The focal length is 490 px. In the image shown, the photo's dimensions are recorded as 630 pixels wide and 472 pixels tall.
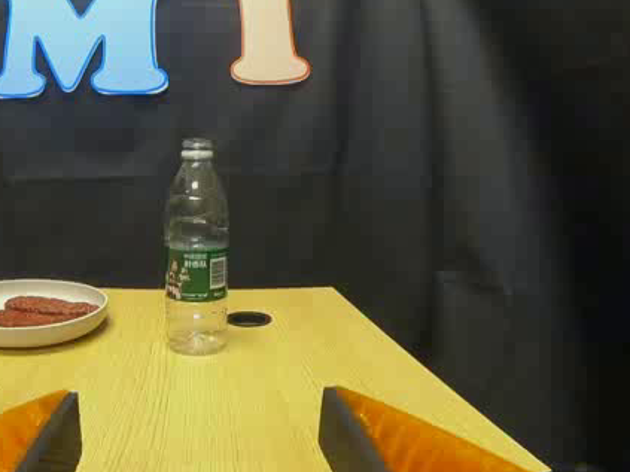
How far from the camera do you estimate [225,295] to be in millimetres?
458

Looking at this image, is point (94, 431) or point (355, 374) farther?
point (355, 374)

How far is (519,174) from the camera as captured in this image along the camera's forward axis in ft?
2.723

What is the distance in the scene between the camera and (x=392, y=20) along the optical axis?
0.887m

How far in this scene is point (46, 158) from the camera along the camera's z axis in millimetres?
761

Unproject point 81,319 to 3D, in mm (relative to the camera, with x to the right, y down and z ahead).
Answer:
(-227, 99, 438)

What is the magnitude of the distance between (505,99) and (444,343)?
21.21 inches

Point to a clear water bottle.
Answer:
(195, 247)

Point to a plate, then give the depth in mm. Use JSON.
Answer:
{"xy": [21, 313], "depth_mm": 463}

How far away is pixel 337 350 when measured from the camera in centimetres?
47.1

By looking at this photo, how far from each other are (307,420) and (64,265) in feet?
2.157

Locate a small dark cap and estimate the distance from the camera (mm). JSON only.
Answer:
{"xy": [249, 319], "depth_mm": 562}

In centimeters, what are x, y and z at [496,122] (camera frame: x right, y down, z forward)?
(34.8, -22.9, 84.7)

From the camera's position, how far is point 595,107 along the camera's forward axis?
25.78 inches

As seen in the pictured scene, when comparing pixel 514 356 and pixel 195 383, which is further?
pixel 514 356

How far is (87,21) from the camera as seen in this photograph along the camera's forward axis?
74.3 centimetres

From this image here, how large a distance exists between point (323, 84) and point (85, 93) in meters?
0.447

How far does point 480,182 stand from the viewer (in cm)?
86.8

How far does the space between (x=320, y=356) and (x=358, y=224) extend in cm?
52.3
